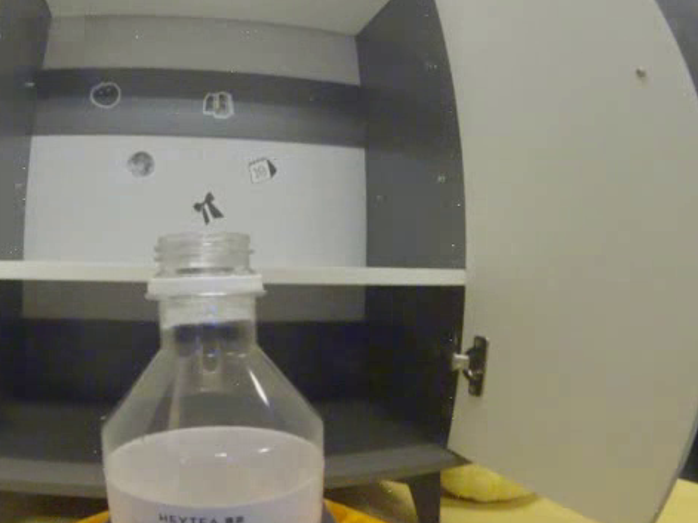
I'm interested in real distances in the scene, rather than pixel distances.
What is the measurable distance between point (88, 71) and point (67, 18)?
121 millimetres

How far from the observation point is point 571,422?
32.4 cm

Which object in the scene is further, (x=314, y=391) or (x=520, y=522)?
(x=314, y=391)

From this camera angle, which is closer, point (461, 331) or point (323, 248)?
point (461, 331)

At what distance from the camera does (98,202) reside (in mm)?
556

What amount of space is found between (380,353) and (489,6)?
0.481 m

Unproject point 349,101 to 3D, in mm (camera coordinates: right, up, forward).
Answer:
(13, 286, 718)

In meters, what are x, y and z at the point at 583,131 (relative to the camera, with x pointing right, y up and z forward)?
(0.195, 0.114, 0.334)

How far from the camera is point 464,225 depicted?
486 mm

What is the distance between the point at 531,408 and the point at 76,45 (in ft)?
2.464

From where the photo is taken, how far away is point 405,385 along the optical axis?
0.541 meters

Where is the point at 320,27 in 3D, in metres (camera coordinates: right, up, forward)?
(-0.019, 0.430, 0.690)

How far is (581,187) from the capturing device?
339mm

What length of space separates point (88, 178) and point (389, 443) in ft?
1.720

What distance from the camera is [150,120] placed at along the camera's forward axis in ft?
1.924

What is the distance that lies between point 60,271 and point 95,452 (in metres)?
0.212

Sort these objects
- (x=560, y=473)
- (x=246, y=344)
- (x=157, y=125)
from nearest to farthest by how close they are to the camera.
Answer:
1. (x=246, y=344)
2. (x=560, y=473)
3. (x=157, y=125)

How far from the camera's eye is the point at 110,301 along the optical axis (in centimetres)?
52.7

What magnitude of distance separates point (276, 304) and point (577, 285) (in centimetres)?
37.7

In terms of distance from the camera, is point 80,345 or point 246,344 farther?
point 80,345

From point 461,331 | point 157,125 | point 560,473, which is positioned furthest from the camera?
point 157,125

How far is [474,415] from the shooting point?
424 mm

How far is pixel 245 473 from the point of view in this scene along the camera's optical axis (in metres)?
0.094
